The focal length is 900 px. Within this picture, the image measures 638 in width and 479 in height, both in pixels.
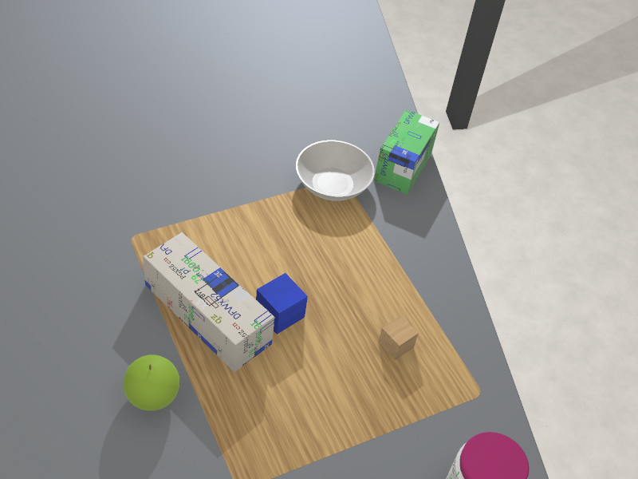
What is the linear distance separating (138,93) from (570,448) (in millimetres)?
1224

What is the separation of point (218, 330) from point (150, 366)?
0.109m

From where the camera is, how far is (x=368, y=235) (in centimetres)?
144.6

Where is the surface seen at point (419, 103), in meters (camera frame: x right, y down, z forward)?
(0.308, -0.416, 2.739)

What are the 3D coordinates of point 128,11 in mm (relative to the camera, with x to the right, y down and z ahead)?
(-375, -448, 1765)

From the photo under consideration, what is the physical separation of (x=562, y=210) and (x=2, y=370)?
1.713 m

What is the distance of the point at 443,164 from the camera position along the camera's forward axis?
2577 mm

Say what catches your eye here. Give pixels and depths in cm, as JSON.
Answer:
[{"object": "box", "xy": [406, 152], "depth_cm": 146.9}, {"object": "block", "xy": [283, 302], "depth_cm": 128.0}, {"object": "bowl", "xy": [334, 169], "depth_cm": 153.0}]

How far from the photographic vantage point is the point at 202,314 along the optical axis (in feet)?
4.048

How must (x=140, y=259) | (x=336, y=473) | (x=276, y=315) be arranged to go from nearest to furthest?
(x=336, y=473)
(x=276, y=315)
(x=140, y=259)

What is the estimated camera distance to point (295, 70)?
1697 mm

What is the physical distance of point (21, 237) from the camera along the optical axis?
1.377 meters

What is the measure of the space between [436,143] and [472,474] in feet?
5.502

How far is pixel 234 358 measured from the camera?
123.0 cm

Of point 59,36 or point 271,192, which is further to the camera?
point 59,36

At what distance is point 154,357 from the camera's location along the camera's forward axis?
3.901ft

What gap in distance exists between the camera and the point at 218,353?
126.6 cm

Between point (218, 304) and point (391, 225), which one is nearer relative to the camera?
point (218, 304)
